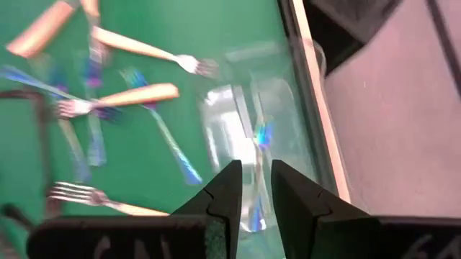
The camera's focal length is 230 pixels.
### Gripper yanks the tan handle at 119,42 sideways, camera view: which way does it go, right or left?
right

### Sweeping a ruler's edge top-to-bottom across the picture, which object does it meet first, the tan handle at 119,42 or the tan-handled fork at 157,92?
the tan handle

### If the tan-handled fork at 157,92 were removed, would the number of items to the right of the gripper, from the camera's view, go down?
no

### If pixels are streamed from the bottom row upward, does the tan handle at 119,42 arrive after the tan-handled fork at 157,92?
yes

